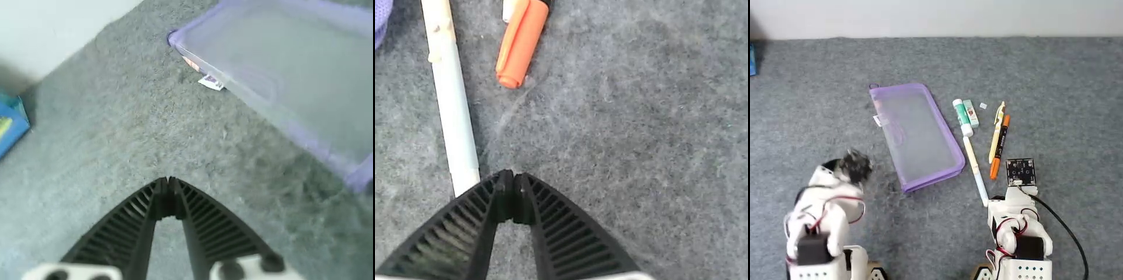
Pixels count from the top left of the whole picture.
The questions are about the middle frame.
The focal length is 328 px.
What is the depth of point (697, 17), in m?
0.15
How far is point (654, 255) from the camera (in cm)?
13.5
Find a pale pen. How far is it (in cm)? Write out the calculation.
Pixel: (447, 76)
Opposite edges: (433, 75), (461, 70)
Size in pixels = √((461 − 433)² + (75 − 70)²) = 28 px
True size ≈ 1.2 cm
Depth = focal length × true size ÷ size in pixels = 328 × 1.2 ÷ 28 = 14.1 cm
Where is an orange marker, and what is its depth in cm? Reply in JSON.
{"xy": [530, 25], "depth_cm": 14.1}
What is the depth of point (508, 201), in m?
0.12
